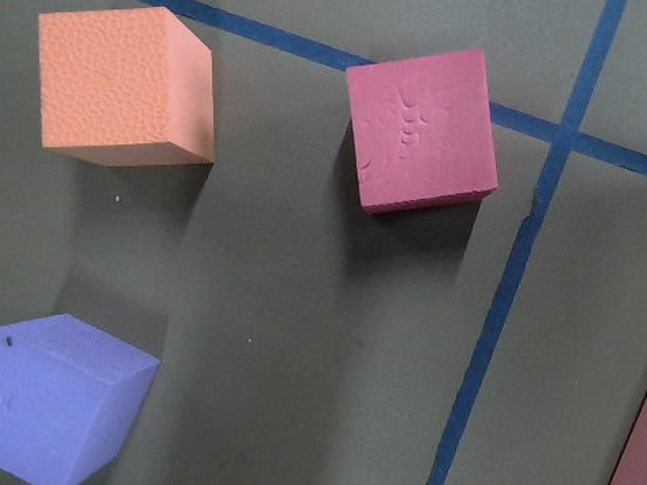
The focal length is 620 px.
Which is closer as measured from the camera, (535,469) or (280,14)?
(535,469)

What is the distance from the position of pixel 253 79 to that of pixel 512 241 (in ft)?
0.531

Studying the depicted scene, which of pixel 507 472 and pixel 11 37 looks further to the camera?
pixel 11 37

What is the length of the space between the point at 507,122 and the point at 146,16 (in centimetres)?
18.0

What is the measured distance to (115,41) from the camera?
28.8 cm

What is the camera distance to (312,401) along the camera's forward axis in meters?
0.334

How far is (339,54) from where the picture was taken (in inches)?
13.12

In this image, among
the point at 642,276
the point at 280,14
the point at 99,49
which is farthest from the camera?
the point at 280,14

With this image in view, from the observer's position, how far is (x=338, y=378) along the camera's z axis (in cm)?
33.2

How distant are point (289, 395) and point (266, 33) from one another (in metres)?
0.194

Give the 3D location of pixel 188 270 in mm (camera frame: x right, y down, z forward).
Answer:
(-73, 16, 344)

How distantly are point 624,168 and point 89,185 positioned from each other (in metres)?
0.285

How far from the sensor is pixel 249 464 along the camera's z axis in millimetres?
338

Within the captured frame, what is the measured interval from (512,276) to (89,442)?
0.222m

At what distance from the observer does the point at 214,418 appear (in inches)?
13.44

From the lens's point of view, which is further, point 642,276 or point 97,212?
point 97,212

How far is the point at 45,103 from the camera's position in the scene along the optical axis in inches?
11.49

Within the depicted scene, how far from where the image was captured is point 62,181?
1.164 ft

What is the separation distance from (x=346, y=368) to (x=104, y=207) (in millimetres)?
158

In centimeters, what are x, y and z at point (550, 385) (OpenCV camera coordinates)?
(11.8, 7.4, 31.5)

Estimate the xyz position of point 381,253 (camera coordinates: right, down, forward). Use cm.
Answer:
(3.1, 0.6, 32.9)

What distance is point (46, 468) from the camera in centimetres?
29.2

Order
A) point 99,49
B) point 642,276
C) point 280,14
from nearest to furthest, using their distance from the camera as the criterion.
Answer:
point 99,49 → point 642,276 → point 280,14
